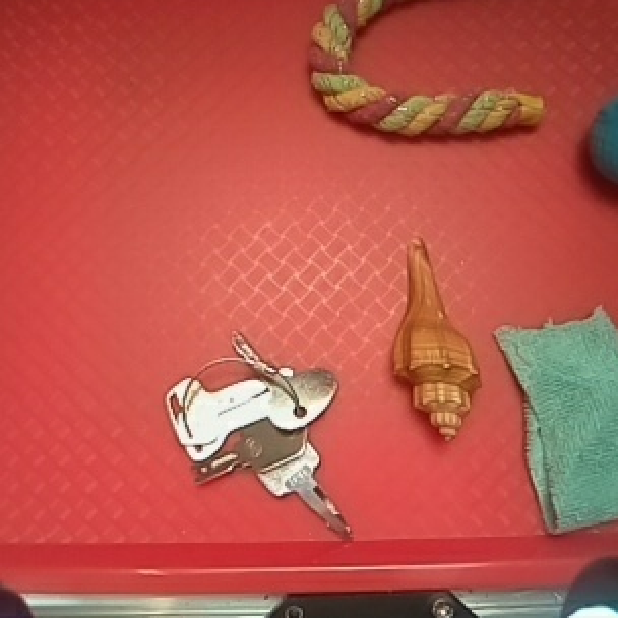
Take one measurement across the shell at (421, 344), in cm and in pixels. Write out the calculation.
Real span ~ 2.8 cm
Edge pixels: (393, 357), (456, 329)
Apparent span = sqrt((456 - 393)**2 + (357 - 329)**2) = 69 px
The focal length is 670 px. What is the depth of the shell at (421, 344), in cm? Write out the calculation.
Distance from the camera = focal length * real span / apparent span = 670 * 2.8 / 69 = 27.2 cm
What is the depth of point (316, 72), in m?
0.301
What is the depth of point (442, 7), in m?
0.309
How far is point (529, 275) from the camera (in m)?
0.296
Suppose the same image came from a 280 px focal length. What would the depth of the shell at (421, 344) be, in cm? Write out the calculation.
Distance from the camera = focal length * real span / apparent span = 280 * 2.8 / 69 = 11.4 cm
